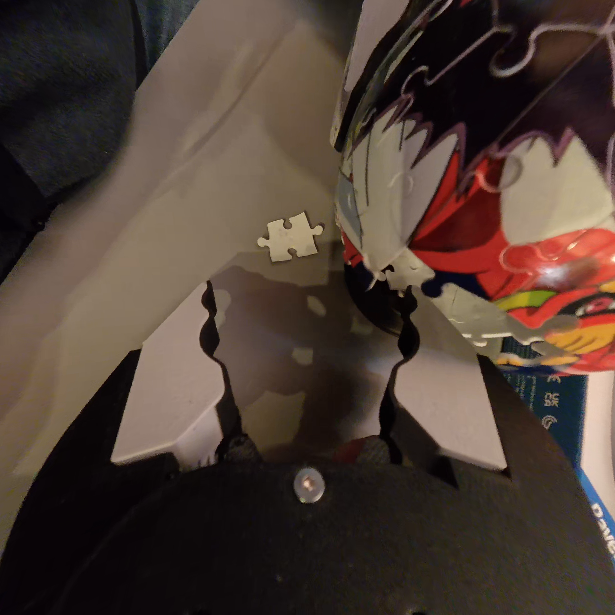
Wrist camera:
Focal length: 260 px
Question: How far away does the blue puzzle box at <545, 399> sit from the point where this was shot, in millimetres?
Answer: 122

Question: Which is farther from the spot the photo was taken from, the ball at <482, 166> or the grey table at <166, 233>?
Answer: grey table

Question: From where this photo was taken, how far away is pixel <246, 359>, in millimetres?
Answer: 142

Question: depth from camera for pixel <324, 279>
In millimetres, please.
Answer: 157

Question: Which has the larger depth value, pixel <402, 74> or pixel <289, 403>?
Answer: pixel <289, 403>

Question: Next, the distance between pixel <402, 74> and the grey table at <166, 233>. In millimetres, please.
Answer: 139

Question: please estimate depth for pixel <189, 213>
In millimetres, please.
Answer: 157

